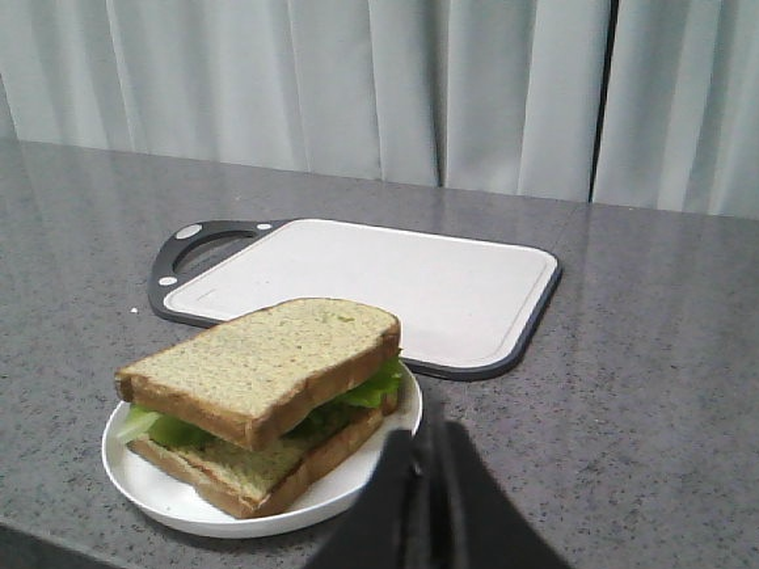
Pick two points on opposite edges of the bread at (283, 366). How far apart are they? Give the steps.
Actual size ≈ 13.9 cm
Opposite edges: (174, 416), (394, 316)
Apparent size = sqrt((394 - 174)^2 + (416 - 316)^2) = 242 px
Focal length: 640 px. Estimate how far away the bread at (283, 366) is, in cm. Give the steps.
Distance from the camera = focal length * actual size / apparent size = 640 * 13.9 / 242 = 36.8 cm
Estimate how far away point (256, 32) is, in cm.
86.3
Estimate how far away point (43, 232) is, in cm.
72.0
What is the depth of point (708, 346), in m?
0.489
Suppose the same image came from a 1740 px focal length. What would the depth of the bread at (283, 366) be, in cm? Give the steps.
Distance from the camera = focal length * actual size / apparent size = 1740 * 13.9 / 242 = 99.9 cm
